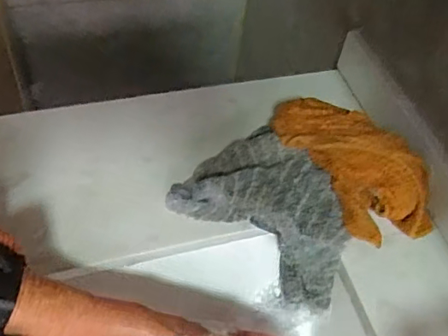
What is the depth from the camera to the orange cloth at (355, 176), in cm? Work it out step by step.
Opposite edges: (311, 97), (416, 238)
Actual size parallel to the image plane ≈ 15.3 cm
Size in the image = √((416 - 311)² + (238 - 97)²) = 176 px
Focal length ≈ 500 px
Depth = focal length · actual size / size in the image = 500 · 15.3 / 176 = 43.5 cm
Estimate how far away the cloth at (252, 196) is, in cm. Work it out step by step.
Opposite edges: (174, 183), (327, 308)
Actual size parallel to the image plane ≈ 18.4 cm
Size in the image = √((327 - 174)² + (308 - 183)²) = 198 px
Depth = focal length · actual size / size in the image = 500 · 18.4 / 198 = 46.5 cm
